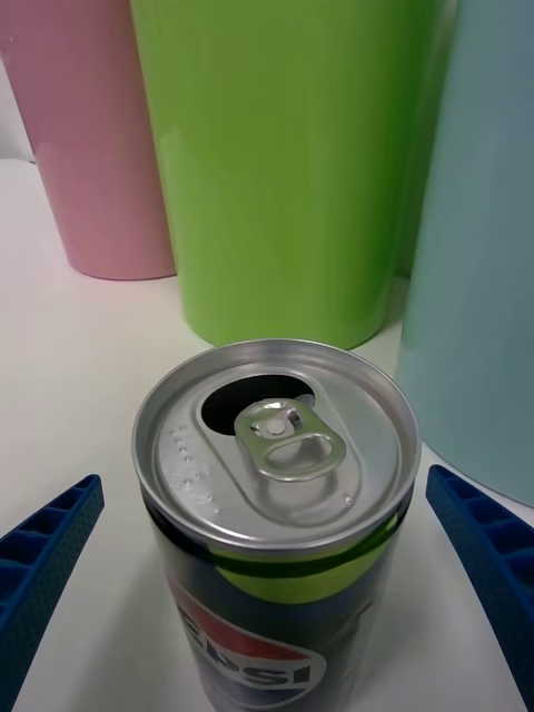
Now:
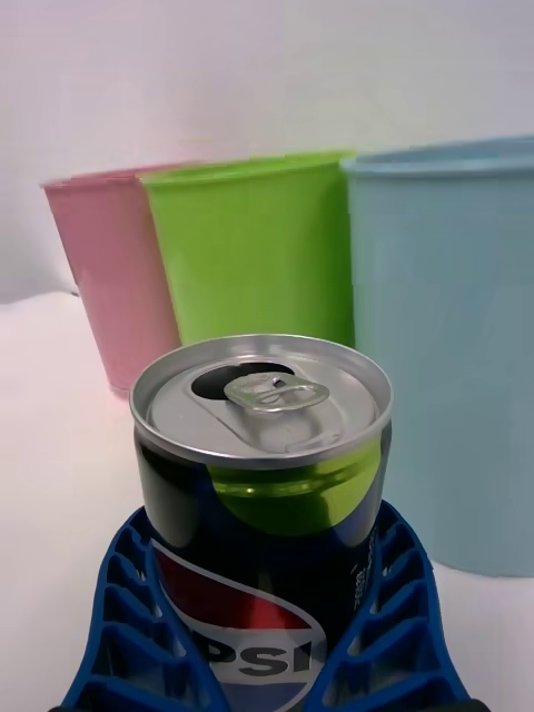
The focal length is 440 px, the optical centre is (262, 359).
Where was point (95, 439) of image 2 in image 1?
[37, 312]
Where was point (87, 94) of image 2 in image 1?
out of view
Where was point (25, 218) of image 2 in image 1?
out of view
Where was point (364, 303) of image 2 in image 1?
[490, 50]
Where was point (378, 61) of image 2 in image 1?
out of view
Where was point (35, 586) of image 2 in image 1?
out of view
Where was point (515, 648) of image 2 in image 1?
out of view
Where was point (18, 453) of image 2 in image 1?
out of view
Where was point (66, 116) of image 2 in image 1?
out of view
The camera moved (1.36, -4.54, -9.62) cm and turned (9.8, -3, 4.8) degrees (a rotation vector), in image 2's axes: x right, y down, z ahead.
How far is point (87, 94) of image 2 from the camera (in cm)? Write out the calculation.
Same point in image 1: out of view, so can't triangulate
Depth by eye ≈ 56.3 cm
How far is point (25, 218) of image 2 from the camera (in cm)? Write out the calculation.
Same point in image 1: out of view, so can't triangulate
Depth by eye ≈ 84.4 cm
